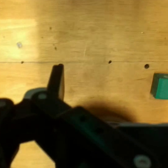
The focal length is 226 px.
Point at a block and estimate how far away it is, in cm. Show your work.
Pixel: (166, 87)
Edges: (162, 99), (167, 73)
Size in the image = √((167 − 162)² + (99 − 73)²) = 26 px
Actual size ≈ 4.7 cm
Depth = focal length × actual size ÷ size in the image = 226 × 4.7 ÷ 26 = 40.9 cm
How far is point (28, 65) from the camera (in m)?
0.41
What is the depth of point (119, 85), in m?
0.42
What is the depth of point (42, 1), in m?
0.38
